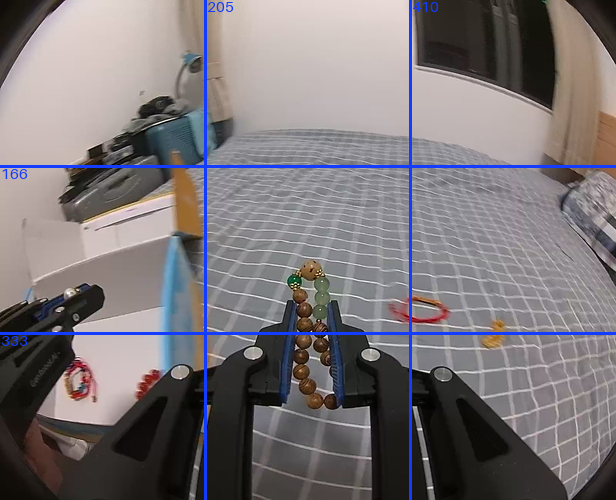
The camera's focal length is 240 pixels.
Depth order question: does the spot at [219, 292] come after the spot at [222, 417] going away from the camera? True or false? True
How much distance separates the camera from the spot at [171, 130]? Approx. 814 millimetres
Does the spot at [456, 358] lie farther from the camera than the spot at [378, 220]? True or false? False
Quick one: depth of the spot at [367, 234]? Approx. 492 millimetres
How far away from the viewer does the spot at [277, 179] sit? Approx. 753 millimetres
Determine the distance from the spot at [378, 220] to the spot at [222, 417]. Approx. 539 millimetres
